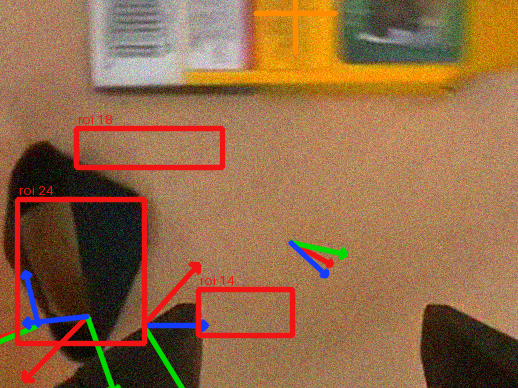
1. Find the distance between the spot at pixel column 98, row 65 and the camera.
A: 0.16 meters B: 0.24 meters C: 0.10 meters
A
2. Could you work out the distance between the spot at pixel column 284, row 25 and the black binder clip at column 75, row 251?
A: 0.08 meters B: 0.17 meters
A
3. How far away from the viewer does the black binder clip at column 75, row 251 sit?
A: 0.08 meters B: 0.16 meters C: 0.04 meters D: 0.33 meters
B
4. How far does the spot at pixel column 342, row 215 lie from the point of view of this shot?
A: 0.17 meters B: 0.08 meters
A
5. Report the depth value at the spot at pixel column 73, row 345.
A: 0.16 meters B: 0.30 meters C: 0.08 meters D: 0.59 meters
A
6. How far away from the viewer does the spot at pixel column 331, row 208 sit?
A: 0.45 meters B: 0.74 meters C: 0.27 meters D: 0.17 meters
D
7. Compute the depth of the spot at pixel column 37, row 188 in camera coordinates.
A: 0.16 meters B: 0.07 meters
A
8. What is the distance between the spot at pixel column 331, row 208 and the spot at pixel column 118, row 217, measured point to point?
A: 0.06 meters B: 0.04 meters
A
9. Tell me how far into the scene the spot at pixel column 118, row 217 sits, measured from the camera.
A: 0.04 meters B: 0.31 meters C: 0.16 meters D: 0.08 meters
C
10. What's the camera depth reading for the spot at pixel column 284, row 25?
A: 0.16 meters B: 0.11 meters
A
